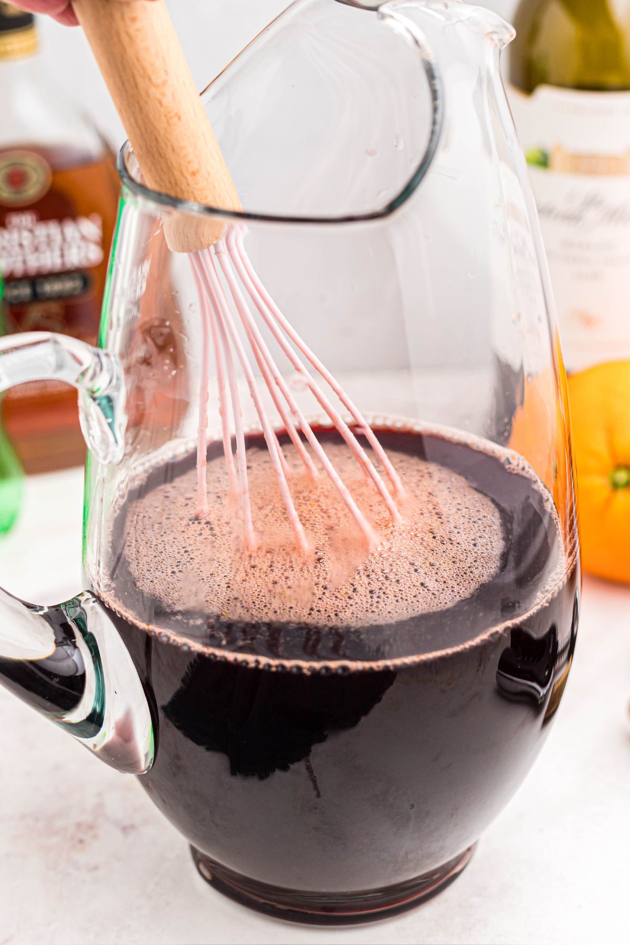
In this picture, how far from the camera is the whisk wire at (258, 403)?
46.5 cm
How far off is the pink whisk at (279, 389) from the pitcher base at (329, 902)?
16.4 cm
